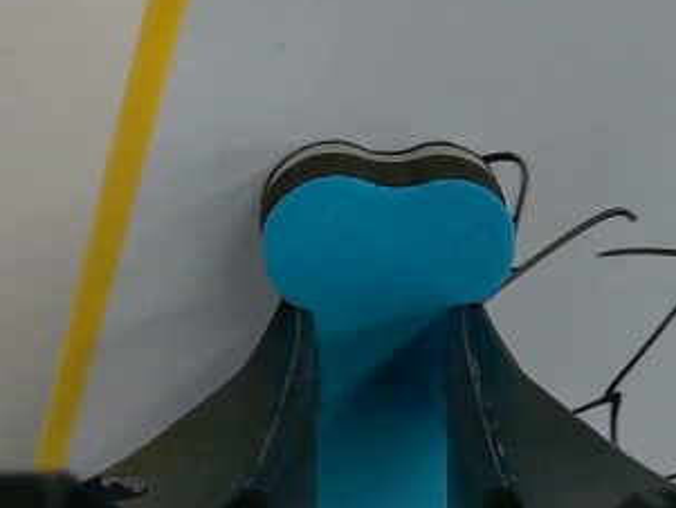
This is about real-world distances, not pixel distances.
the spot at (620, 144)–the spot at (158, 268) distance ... 82 mm.
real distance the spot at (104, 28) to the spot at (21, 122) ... 54 mm.
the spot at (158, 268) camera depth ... 153 mm.
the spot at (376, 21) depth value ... 138 mm.
